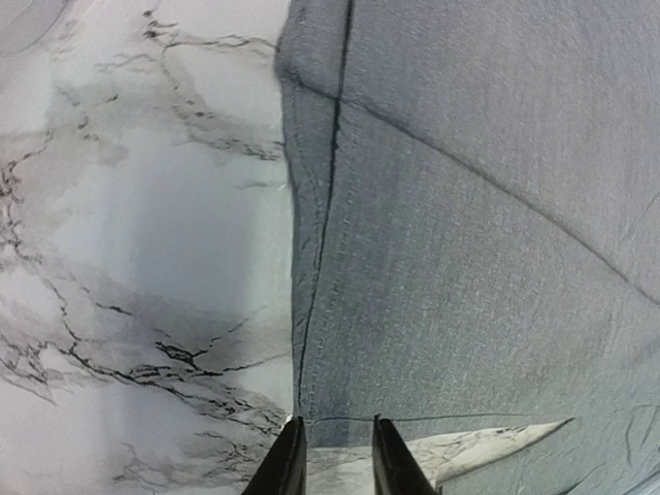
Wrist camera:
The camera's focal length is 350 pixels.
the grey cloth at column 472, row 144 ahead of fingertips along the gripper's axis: 65 mm
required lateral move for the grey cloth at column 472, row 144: right
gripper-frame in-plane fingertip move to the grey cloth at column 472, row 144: right 51 mm, up 74 mm
